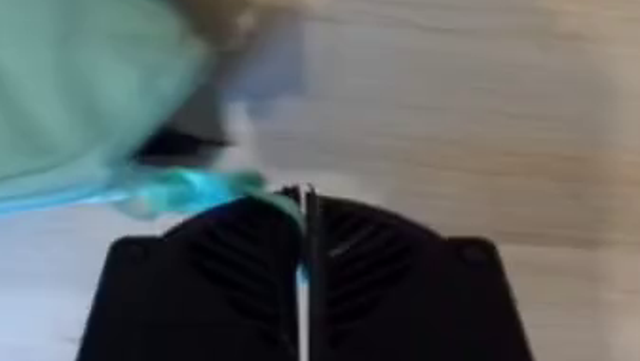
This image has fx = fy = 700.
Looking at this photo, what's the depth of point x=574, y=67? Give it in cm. 25.9
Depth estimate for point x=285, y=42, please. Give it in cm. 25.4
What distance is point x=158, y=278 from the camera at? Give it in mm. 158
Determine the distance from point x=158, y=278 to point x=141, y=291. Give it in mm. 5
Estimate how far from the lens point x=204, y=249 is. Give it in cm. 16.8
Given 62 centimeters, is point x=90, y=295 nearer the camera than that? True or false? true
